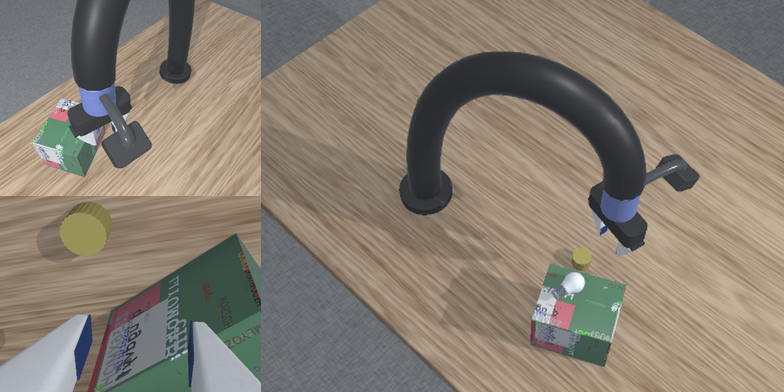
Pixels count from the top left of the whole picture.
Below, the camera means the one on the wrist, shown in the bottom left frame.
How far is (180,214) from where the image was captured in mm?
239

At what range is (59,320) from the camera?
0.993ft

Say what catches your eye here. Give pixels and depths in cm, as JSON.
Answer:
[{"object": "box", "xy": [234, 314], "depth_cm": 17.5}, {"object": "cap", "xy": [86, 228], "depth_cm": 22.9}]

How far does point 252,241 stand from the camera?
9.56 inches

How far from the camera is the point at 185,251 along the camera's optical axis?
0.25m

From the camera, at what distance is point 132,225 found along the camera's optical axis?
0.813 ft

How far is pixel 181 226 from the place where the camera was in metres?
0.24

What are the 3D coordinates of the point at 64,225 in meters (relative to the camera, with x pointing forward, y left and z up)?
(0.230, 0.042, 0.044)

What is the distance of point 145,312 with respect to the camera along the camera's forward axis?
0.24 metres

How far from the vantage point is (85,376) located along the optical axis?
33.5 cm

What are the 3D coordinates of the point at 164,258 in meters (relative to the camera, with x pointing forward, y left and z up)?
(0.259, -0.025, 0.027)
